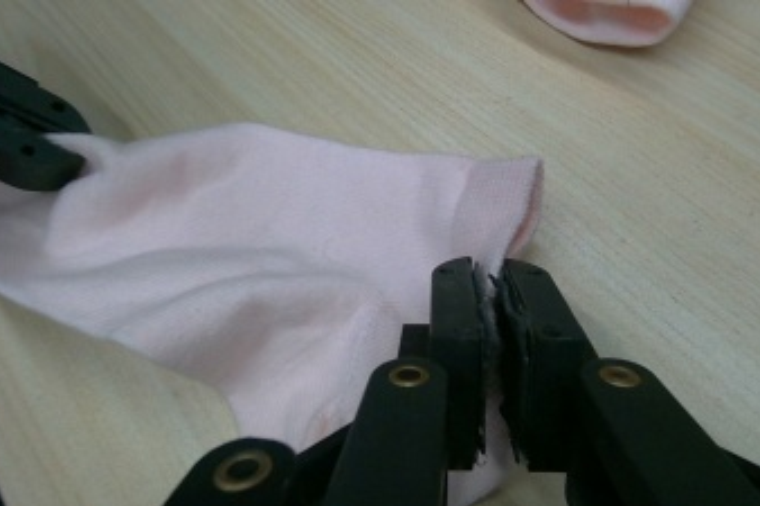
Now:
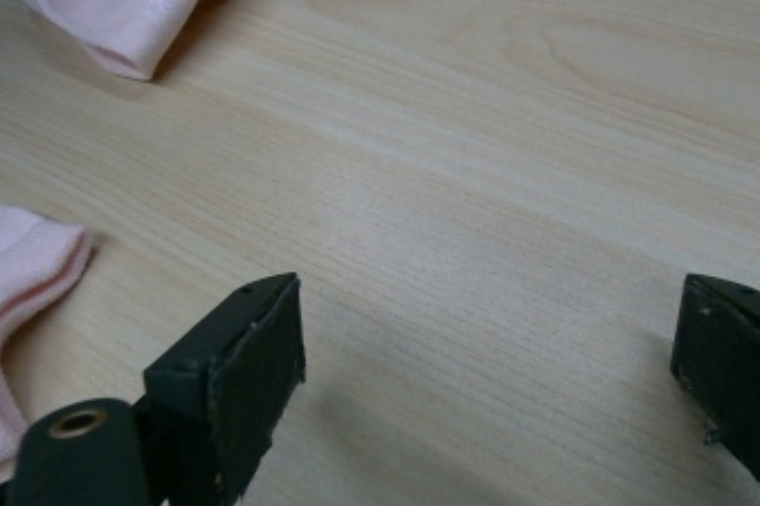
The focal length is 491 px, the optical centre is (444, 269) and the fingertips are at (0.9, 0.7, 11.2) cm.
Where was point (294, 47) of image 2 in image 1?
out of view
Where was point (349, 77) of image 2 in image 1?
out of view
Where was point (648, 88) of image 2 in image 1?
out of view
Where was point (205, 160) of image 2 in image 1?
[684, 211]
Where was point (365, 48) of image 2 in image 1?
out of view
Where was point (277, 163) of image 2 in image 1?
out of view
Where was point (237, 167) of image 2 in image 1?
[727, 233]
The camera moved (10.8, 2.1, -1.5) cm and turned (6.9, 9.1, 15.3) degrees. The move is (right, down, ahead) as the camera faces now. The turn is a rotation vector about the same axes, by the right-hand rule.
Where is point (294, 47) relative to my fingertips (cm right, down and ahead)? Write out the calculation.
In image 1: out of view, so can't triangulate
Depth ≈ 17.0 cm
Right of the camera = (x - centre x) · depth / focal length = (294 - 444) · 17.0 / 491 = -5.2 cm
Down from the camera = (y - centre y) · depth / focal length = (47 - 269) · 17.0 / 491 = -7.7 cm
Offset = (right, down, depth) - fingertips = (-5.2, -7.7, 17.0) - (0.9, 0.7, 11.2) = (-6.1, -8.4, 5.8) cm
If I closed now, would that point be between the fingertips? no
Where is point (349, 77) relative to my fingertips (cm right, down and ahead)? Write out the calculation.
In image 1: out of view, so can't triangulate
Depth ≈ 16.0 cm
Right of the camera = (x - centre x) · depth / focal length = (349 - 444) · 16.0 / 491 = -3.1 cm
Down from the camera = (y - centre y) · depth / focal length = (77 - 269) · 16.0 / 491 = -6.3 cm
Offset = (right, down, depth) - fingertips = (-3.1, -6.3, 16.0) - (0.9, 0.7, 11.2) = (-4.0, -7.0, 4.8) cm
If I closed now, would that point be between the fingertips? no
